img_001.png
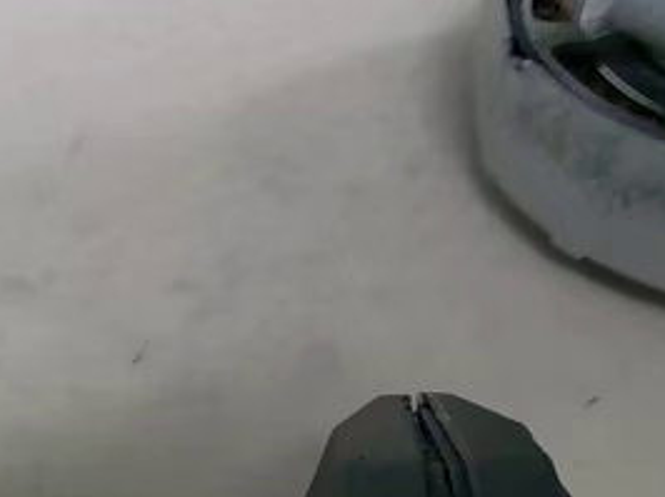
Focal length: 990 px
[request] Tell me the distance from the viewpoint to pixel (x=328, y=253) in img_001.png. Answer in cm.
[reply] 14.1 cm.
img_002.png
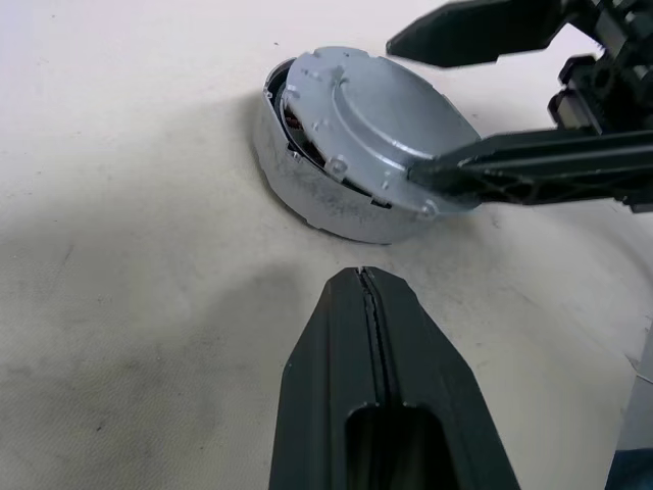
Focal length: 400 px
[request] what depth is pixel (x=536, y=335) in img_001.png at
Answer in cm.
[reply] 13.0 cm.
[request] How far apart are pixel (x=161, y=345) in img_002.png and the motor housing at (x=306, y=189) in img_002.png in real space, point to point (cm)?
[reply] 6.4 cm.
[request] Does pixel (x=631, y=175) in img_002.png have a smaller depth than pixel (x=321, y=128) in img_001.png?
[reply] Yes.
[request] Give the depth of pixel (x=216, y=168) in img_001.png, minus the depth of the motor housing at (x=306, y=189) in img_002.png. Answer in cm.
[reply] 2.2 cm.
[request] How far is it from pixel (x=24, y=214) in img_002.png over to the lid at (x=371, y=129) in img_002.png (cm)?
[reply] 10.5 cm.
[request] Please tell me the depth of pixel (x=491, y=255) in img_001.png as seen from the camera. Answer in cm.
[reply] 14.2 cm.
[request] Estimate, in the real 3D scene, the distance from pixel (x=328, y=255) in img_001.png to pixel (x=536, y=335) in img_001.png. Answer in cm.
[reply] 3.1 cm.
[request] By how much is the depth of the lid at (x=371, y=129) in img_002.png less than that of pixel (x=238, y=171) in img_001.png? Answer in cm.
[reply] 2.7 cm.
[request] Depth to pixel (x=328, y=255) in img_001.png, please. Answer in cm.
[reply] 14.1 cm.
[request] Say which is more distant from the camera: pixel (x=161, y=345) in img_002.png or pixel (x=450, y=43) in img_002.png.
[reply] Pixel (x=450, y=43) in img_002.png.
